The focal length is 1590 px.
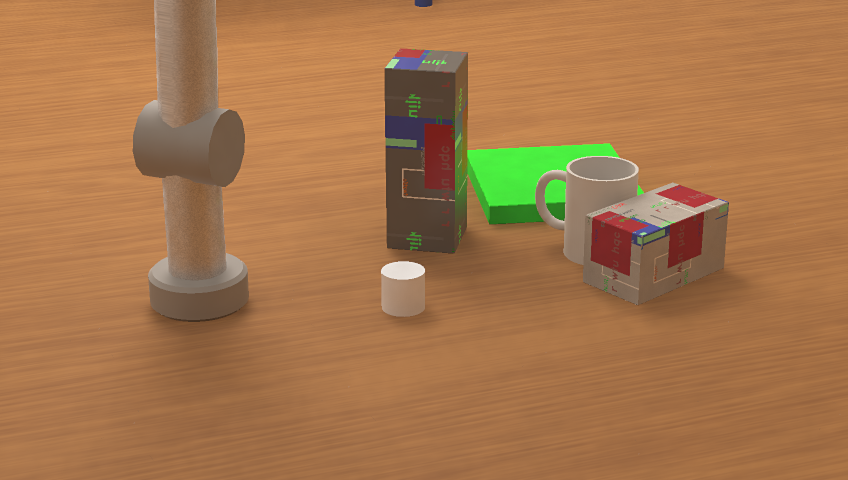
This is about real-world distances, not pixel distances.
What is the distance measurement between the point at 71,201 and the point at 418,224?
40.6 cm

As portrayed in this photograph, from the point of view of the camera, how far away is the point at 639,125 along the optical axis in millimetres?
1969

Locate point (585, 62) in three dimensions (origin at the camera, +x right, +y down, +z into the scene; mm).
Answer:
(225, -247, 2214)

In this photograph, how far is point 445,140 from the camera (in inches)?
61.52

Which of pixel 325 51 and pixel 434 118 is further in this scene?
pixel 325 51

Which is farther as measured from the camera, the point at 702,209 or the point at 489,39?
the point at 489,39

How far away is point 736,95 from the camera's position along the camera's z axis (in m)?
2.077

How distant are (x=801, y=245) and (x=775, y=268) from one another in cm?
6.8

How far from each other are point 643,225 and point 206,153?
41.2 cm

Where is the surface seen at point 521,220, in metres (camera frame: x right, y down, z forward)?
(0.103, -0.021, 1.681)

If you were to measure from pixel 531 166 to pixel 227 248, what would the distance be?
1.203 feet

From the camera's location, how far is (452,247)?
1606 millimetres

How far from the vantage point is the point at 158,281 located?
146.8cm

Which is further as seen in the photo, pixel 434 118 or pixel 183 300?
pixel 434 118

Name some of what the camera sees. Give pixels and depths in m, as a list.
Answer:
- box [654, 242]: 1.484 m

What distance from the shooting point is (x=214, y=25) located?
1401 millimetres

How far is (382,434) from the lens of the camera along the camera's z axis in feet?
4.196

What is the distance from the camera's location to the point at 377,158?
73.41 inches
